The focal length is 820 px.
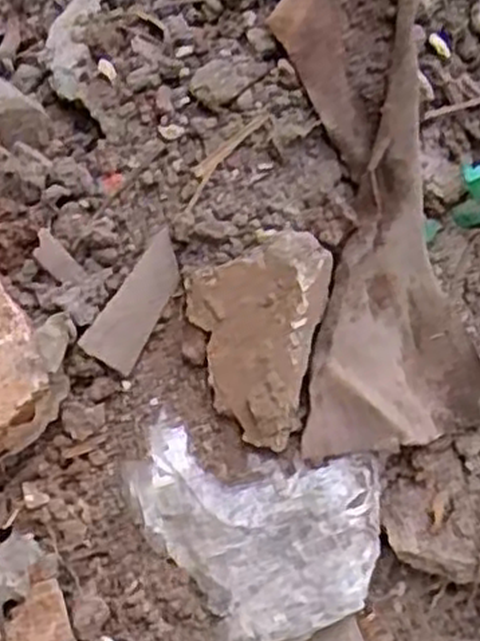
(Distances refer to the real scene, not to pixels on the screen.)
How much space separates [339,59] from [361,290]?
0.101 m

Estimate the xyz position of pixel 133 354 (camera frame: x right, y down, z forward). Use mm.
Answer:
(-48, 16, 365)

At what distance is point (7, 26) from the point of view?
447 millimetres

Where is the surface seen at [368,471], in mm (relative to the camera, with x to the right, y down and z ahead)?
(56, 67, 370)

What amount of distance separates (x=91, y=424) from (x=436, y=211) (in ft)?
0.605

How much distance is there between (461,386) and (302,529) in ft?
0.315

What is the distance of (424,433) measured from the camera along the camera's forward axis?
368 mm

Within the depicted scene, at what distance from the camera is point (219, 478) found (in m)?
0.360

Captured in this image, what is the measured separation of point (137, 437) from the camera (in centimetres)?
36.3

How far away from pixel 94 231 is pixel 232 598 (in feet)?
0.582

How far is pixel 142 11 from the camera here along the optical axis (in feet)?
1.355

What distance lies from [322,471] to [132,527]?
88mm

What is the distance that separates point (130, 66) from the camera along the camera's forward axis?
400mm

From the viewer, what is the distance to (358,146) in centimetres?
37.6

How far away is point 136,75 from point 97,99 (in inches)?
0.91

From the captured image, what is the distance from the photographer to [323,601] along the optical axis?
0.364 m

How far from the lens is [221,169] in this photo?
372mm

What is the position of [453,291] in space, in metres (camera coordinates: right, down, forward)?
(0.097, -0.013, 0.395)
